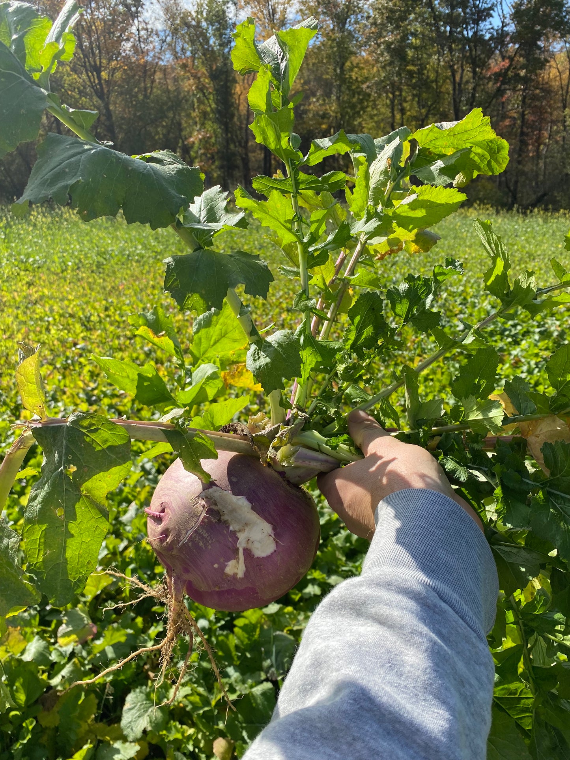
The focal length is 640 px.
Compute the real length of the ribbed knit cuff.
9.6 centimetres
Tell me the width of the purple top turnip in the real world.
14.0 centimetres
how far between the ribbed knit cuff located at (x=437, y=551) and the purple top turnip located at (x=232, y=532)
17.9 centimetres
Of the two, the purple top turnip and the ribbed knit cuff, which one is farther back?
the purple top turnip
